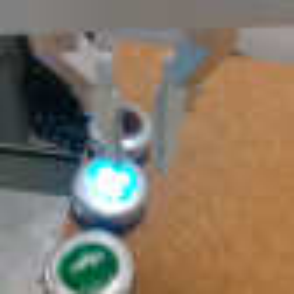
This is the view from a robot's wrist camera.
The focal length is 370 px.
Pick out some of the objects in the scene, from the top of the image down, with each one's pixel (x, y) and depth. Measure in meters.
1. round silver tin: [138, 145]; 0.362 m
2. round silver tin: [110, 197]; 0.312 m
3. round silver tin: [64, 274]; 0.268 m

